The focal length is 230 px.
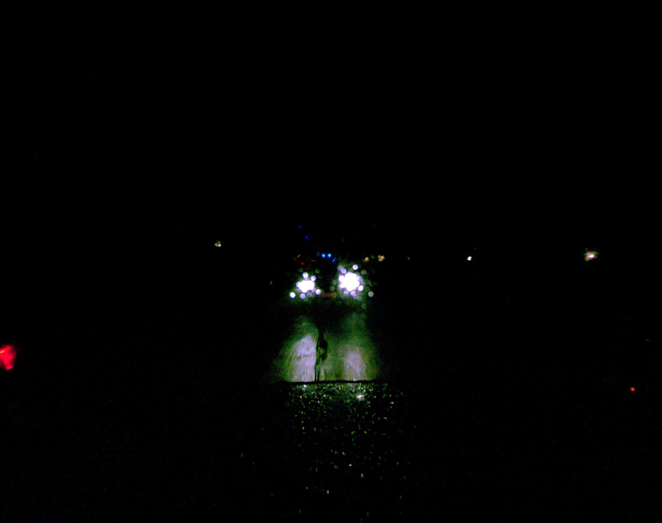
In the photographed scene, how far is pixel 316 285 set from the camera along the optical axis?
7393 millimetres

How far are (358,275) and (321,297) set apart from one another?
18.2 meters

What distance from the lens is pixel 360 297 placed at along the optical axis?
10.3 meters

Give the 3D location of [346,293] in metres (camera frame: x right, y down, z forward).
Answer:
(0.47, 0.99, 7.89)

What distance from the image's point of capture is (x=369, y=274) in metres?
26.0

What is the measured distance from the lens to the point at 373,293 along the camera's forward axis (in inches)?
443

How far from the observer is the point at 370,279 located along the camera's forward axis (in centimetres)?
1967

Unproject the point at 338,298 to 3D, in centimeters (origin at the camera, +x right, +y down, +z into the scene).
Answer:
(18, 109, 730)

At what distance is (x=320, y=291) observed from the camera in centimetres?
742

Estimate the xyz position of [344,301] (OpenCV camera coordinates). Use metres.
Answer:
(0.38, 1.18, 7.32)

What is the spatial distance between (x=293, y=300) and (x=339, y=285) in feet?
11.4

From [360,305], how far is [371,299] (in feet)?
4.71

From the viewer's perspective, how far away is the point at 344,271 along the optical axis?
911cm

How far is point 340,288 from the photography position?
24.1 ft

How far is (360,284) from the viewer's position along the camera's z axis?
16.1m
